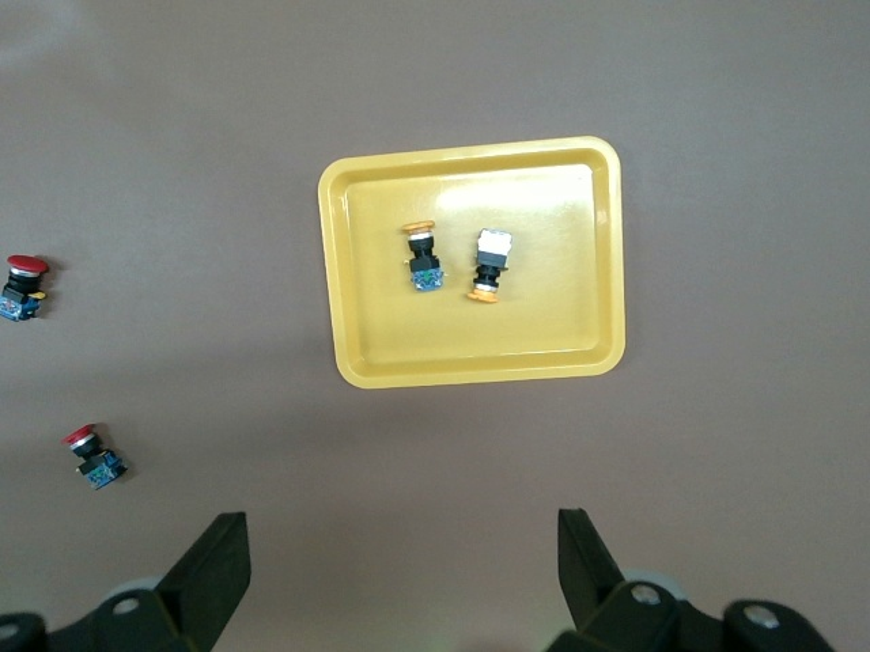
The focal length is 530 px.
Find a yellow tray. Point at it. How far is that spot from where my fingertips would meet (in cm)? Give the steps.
Where the fingertips would meet: pixel (403, 519), depth: about 16.4 cm
Yellow tray: pixel (544, 328), depth: about 62.2 cm
Ahead = object depth - fingertip depth = 62.2 - 16.4 = 45.8 cm
Right of the fingertips: about 13.6 cm
Down from the fingertips: about -6.0 cm
Distance = sqrt(ahead^2 + right^2 + down^2) = sqrt(45.8^2 + 13.6^2 + (-6.0)^2) = 48.2 cm
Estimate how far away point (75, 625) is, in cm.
10.6
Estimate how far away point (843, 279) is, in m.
0.585
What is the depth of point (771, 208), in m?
0.579
